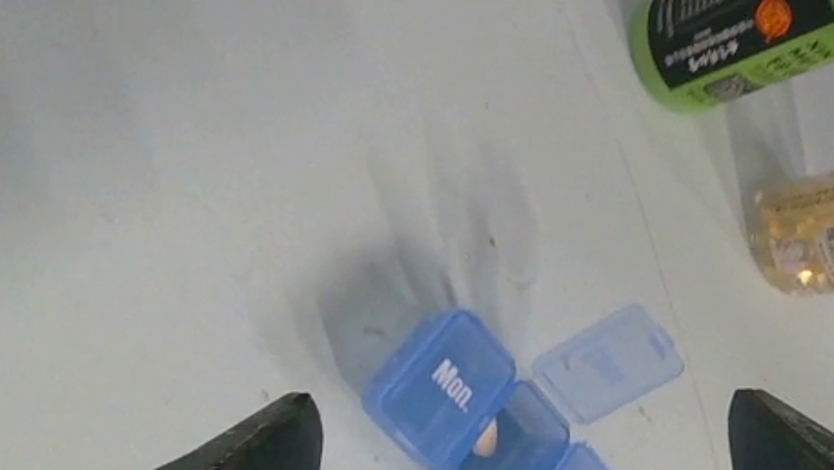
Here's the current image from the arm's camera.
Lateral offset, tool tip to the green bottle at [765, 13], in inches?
Right: 3.1 inches

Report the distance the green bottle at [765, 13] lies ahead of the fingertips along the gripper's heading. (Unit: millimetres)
~156 millimetres

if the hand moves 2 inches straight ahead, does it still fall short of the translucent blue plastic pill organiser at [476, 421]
No

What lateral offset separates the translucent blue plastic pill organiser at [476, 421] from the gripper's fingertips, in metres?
Left: 0.014 metres

